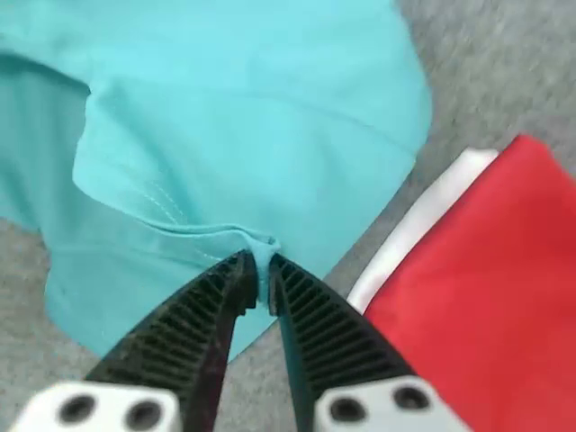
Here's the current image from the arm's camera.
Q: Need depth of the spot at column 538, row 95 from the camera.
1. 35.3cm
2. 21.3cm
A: 2
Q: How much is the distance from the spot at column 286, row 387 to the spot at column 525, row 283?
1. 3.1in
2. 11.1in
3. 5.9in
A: 3
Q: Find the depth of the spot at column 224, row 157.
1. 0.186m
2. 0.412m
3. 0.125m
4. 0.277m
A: 1
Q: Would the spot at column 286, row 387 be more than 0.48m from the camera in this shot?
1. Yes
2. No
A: 2
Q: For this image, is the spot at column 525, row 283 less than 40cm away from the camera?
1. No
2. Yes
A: 2
